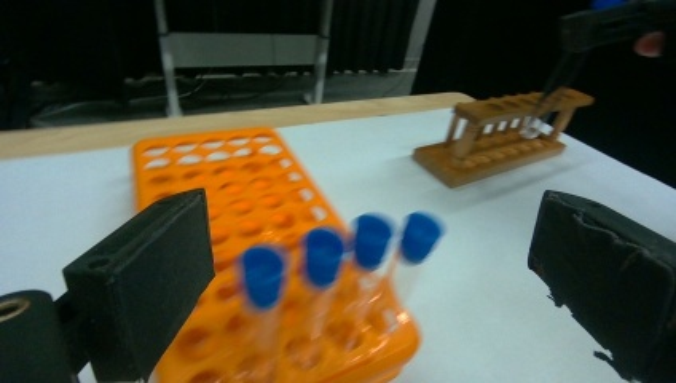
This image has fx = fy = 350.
Is the blue cap at x=423, y=229 more than 3 centimetres wide, edge to edge? True or false?
Answer: false
Next: overall length of the blue cap at x=423, y=229. No need to be exact. Don't use digits.
Answer: two centimetres
